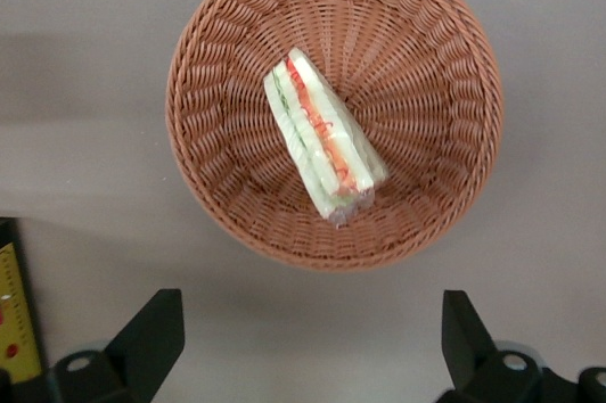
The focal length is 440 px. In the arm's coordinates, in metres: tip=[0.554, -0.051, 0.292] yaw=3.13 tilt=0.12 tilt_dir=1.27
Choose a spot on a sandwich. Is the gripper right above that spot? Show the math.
Sandwich: at (324, 136)
Spot straight below the gripper: (339, 159)
Error right in the image ≈ -0.013 m
Error up in the image ≈ 0.015 m
Image right, in the arm's axes = (cos(yaw), sin(yaw)) = (cos(3.13), sin(3.13)) = (-1.000, 0.012)
Image up, in the arm's axes = (-sin(yaw), cos(yaw)) = (-0.012, -1.000)
Move = error right × image right + error up × image up = -0.013 × (-1.000, 0.012) + 0.015 × (-0.012, -1.000) = (0.013, -0.015) m
Goal = tip + move = (0.554, -0.051) + (0.013, -0.015) = (0.567, -0.066) m
Distance to move = √(0.013² + (-0.015)²) = 0.01985 m
Lined up (within 0.02 m)? 0.01985 < 0.02, so yes
